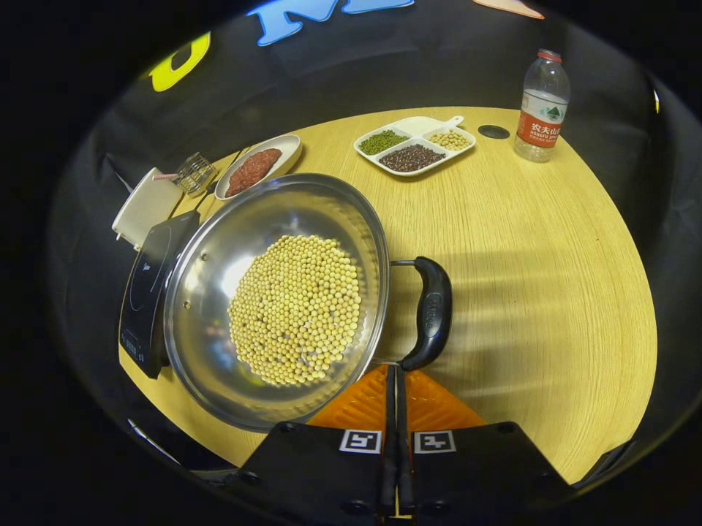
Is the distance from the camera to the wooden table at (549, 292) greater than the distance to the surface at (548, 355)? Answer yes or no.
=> Yes.
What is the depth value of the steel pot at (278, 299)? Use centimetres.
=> Around 25.7 centimetres.
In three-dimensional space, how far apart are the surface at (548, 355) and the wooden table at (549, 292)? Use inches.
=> Around 2.7 inches.
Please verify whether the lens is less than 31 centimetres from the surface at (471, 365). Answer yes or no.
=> Yes.
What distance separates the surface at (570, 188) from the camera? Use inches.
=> Around 7.6 inches.
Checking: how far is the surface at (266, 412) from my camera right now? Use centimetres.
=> Around 16.2 centimetres.
